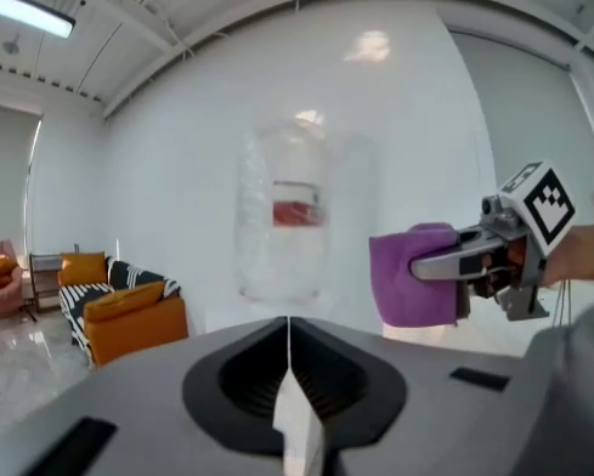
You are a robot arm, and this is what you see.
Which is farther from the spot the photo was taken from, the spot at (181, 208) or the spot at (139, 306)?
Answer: The spot at (181, 208).
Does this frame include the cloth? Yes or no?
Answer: Yes.
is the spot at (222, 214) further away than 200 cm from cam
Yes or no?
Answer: No.
